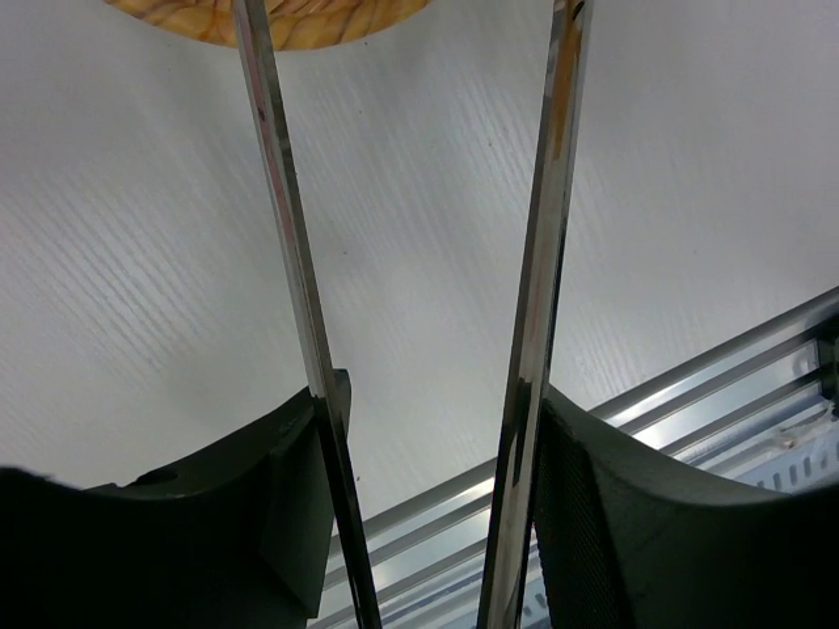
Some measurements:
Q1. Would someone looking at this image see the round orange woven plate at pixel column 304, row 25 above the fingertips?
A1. yes

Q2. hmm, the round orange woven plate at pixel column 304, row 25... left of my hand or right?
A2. left

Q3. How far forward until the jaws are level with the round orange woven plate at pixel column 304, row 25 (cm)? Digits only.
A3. 7.9

